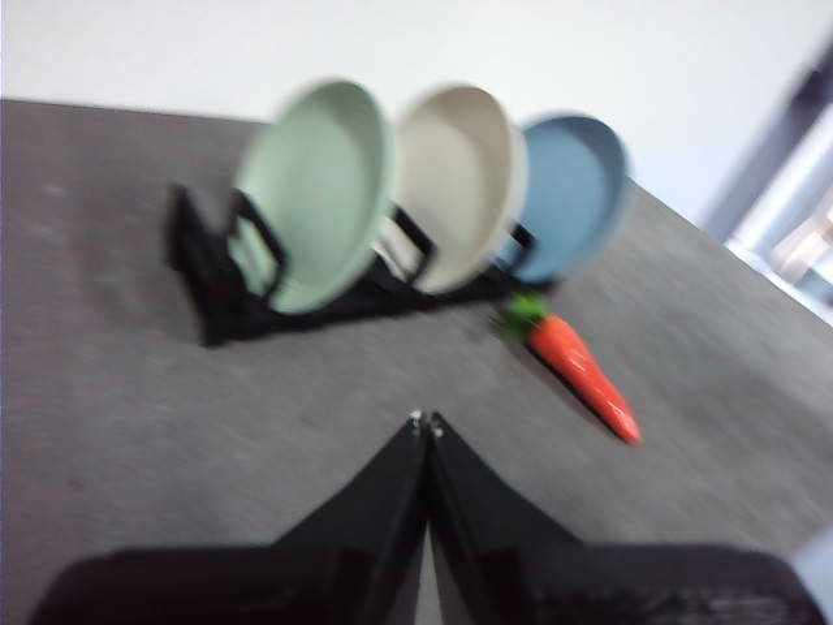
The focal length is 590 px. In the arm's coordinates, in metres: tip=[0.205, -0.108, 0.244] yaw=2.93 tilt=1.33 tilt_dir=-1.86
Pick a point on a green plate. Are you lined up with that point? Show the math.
Green plate: pixel (316, 193)
Going straight down, the gripper lands: below the picture
Gap right in the picture ≈ -0.058 m
Gap up in the picture ≈ 0.398 m
Picture right, in the arm's axes = (cos(yaw), sin(yaw)) = (cos(2.93), sin(2.93)) = (-0.978, 0.210)
Picture up, in the arm's axes = (-sin(yaw), cos(yaw)) = (-0.210, -0.978)
Move = gap right × picture right + gap up × picture up = -0.058 × (-0.978, 0.210) + 0.398 × (-0.210, -0.978) = (-0.027, -0.401) m
New position = tip + move = (0.205, -0.108) + (-0.027, -0.401) = (0.178, -0.509) m
Length of the move = √((-0.027)² + (-0.401)²) = 0.402 m
Lined up (within 0.02 m)? 0.402 ≥ 0.02, so no
